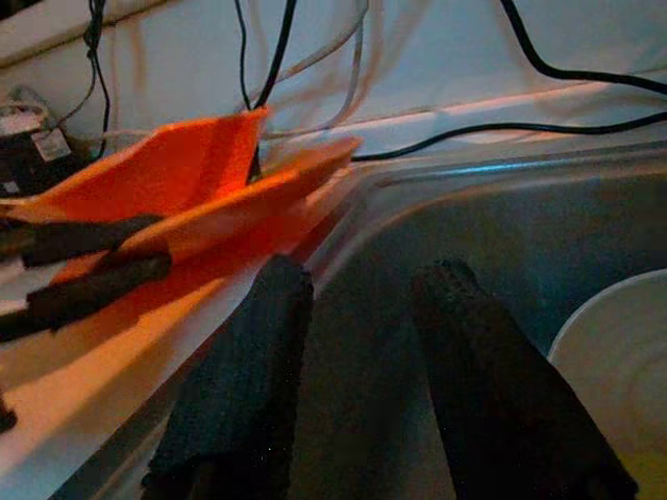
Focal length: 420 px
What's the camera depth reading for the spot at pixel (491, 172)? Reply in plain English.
The spot at pixel (491, 172) lies at roughly 305 mm from the camera.
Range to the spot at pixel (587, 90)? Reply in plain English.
The spot at pixel (587, 90) appears at a camera distance of 328 mm.
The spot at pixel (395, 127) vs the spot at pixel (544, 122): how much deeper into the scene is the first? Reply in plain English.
Depth-wise, the spot at pixel (395, 127) exceeds the spot at pixel (544, 122) by 57 mm.
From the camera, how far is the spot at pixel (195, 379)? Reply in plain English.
In this image, the depth of the spot at pixel (195, 379) is roughly 67 mm.
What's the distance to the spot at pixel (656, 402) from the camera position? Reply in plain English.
The depth at the spot at pixel (656, 402) is 254 mm.
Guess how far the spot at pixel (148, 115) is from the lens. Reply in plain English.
The depth of the spot at pixel (148, 115) is 516 mm.
